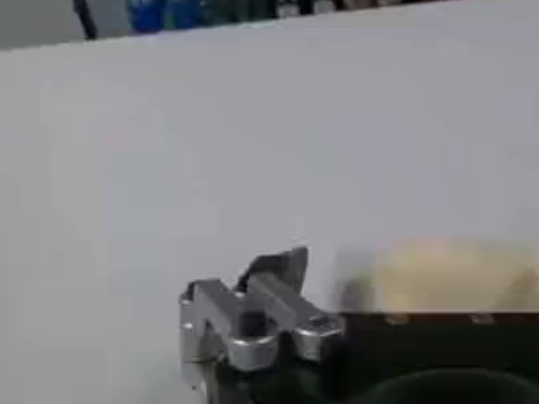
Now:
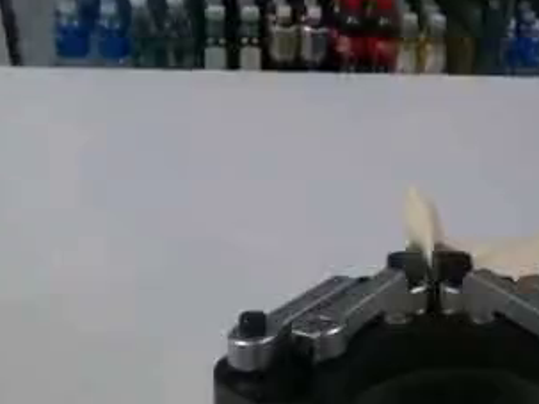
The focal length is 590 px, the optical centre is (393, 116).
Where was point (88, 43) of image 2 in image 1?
[161, 19]
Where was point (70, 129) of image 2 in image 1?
[93, 112]
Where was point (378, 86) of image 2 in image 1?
[457, 16]
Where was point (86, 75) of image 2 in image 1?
[116, 48]
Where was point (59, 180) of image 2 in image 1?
[75, 177]
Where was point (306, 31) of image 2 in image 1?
out of view
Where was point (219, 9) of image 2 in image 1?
out of view
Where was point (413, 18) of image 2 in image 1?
out of view
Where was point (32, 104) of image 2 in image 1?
[56, 88]
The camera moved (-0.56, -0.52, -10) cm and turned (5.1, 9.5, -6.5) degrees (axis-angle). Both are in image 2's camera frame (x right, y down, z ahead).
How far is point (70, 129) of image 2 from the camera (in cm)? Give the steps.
Match in image 1: (93, 112)
Lens distortion: small
With the camera's turn undone = (93, 112) rotated by (-5.1, -9.5, 6.5) degrees = (-43, 123)
Disparity in x = -43 - 70 = -113 px
Pixels from centre = -43 - 393 = -436 px
Depth = (focal length * move right - pixels from centre * move ahead) / disparity = (590 * (-0.56) - (-436) * (-10)) / (-113) = (-330.4 - 4360) / (-113) = -4690.4 / (-113) = 41.5 cm
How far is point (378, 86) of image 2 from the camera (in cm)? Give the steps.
Match in image 1: (457, 16)
Lens distortion: small
With the camera's turn undone = (457, 16) rotated by (-5.1, -9.5, 6.5) degrees = (367, 72)
Disparity in y = 72 - 86 = -14 px
Pixels from centre = 72 - 116 = -44 px
Depth = (focal length * move down - pixels from centre * move ahead) / disparity = (590 * (-0.52) - (-44) * (-10)) / (-14) = (-306.8 - 440) / (-14) = -746.8 / (-14) = 53.3 cm
